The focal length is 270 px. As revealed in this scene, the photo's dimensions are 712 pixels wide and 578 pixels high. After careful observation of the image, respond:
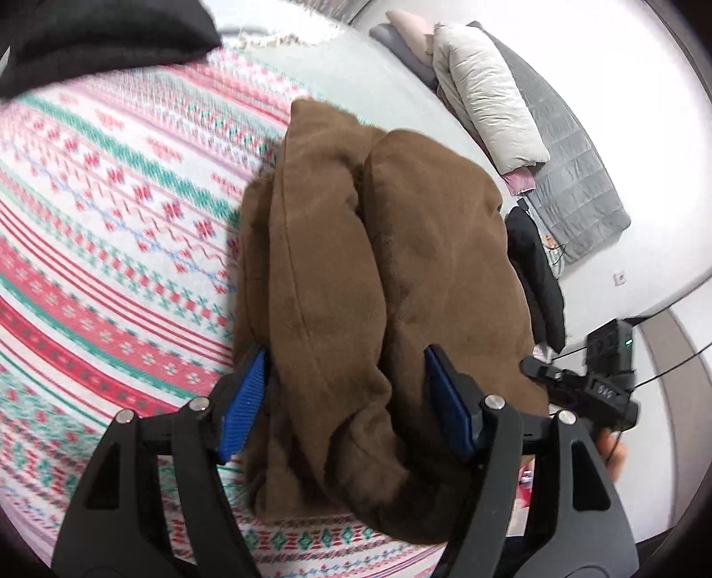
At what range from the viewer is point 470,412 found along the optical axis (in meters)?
0.066

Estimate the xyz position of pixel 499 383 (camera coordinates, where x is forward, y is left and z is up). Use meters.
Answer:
(0.156, -0.104, -0.069)

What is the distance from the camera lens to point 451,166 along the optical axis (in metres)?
0.164

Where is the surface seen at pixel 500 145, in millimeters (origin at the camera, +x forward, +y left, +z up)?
(1069, -756, 680)

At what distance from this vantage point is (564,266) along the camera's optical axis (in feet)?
4.753

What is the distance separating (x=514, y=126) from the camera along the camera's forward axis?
1033 mm

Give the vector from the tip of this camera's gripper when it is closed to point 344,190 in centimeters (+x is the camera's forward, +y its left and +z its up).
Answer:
(0.5, 0.1, 8.3)

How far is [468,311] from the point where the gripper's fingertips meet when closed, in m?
0.081

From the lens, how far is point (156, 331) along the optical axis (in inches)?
4.55

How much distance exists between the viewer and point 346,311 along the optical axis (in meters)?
0.097

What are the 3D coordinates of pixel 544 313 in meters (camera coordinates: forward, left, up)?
(0.501, -0.448, -0.070)

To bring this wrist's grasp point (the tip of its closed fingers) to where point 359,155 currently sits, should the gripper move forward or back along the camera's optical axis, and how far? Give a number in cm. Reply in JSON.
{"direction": "forward", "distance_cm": 2.7}

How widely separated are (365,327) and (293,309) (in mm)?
26

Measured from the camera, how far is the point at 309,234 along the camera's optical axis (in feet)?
0.365

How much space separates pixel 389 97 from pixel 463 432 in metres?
0.751

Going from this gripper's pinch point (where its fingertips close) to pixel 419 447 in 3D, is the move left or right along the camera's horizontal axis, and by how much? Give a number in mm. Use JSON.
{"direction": "right", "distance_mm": 26}

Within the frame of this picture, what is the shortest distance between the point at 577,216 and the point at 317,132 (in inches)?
74.95

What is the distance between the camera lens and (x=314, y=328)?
9.2 cm

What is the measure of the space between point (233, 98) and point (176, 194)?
0.522 ft

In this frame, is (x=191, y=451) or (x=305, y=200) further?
(x=305, y=200)

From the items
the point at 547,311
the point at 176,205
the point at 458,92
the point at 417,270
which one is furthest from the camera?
the point at 458,92

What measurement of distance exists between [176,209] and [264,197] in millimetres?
60

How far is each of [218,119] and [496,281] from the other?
272mm

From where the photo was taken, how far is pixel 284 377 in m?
0.089

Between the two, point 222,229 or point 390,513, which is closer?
point 390,513

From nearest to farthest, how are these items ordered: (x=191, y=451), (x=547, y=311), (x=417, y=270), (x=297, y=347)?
(x=191, y=451) < (x=297, y=347) < (x=417, y=270) < (x=547, y=311)
